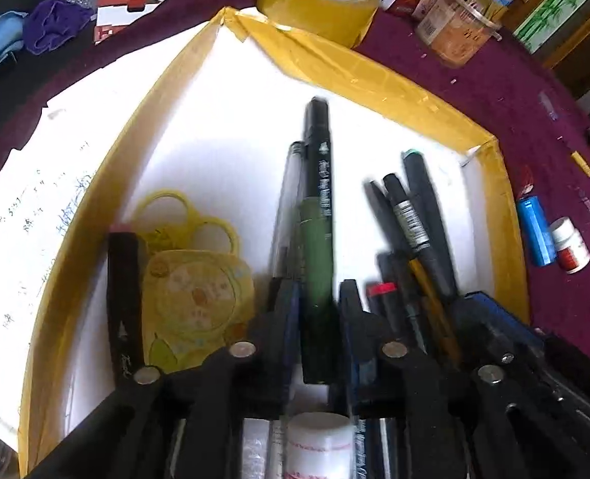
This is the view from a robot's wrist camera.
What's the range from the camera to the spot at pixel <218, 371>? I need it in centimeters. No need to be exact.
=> Somewhere near 7 centimetres.
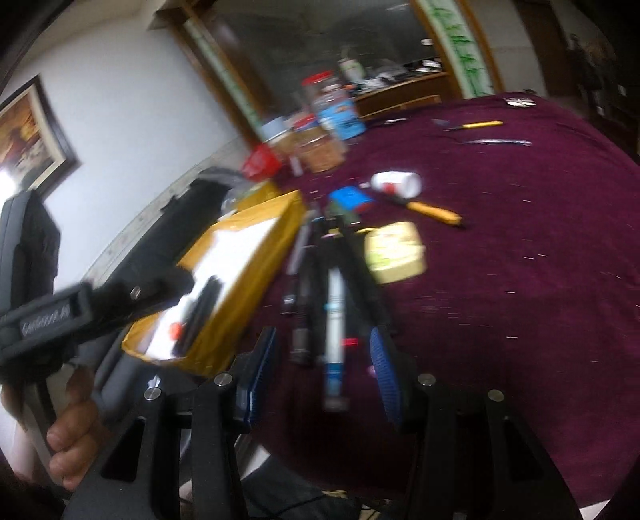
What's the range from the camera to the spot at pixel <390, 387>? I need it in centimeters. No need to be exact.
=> Somewhere near 8 centimetres.
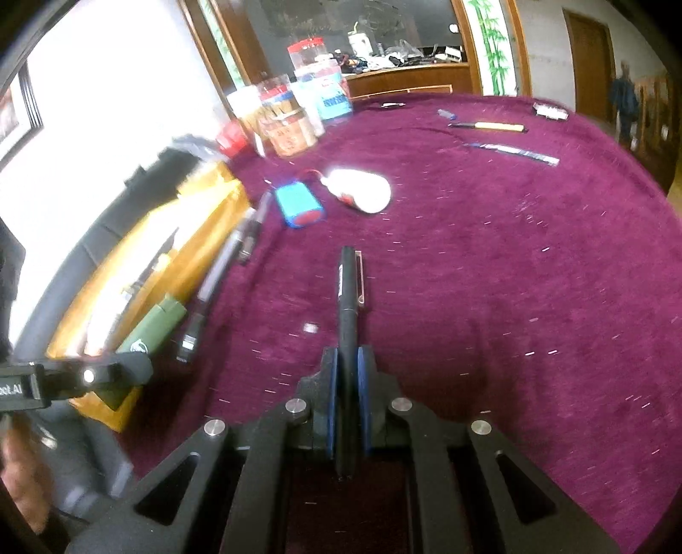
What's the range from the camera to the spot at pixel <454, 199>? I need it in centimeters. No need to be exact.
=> Somewhere near 21 centimetres.
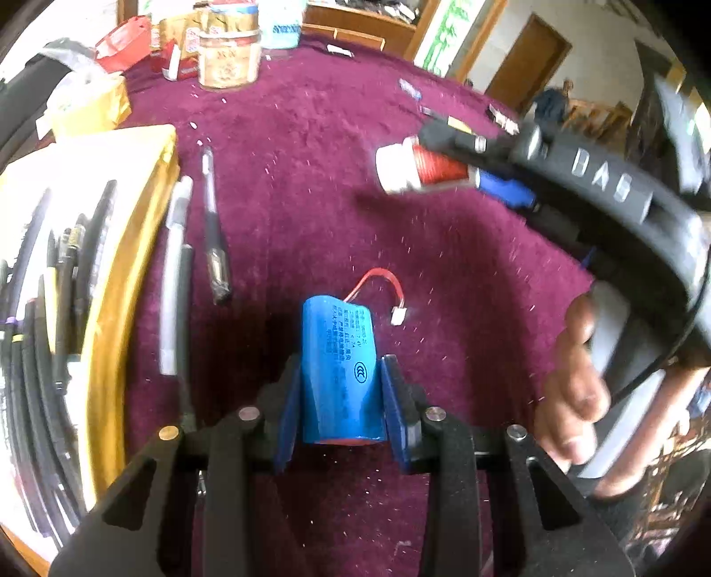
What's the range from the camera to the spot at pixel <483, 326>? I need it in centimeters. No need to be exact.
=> Somewhere near 18 centimetres.
